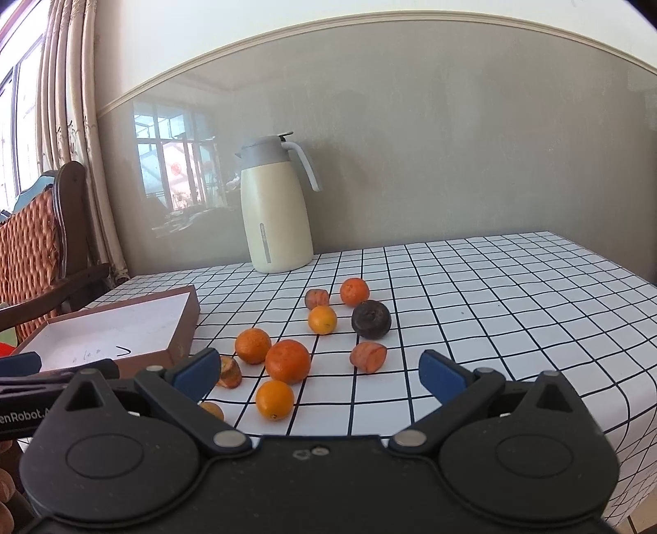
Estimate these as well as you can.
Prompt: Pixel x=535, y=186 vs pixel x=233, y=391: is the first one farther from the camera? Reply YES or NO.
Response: YES.

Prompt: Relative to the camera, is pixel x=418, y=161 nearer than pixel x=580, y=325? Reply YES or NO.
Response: NO.

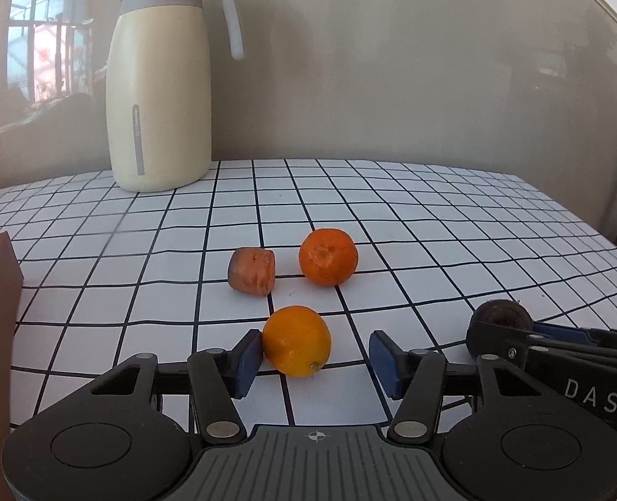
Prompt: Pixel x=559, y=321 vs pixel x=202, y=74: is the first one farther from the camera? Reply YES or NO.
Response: NO.

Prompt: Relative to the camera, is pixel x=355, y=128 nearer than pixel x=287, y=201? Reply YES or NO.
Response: NO.

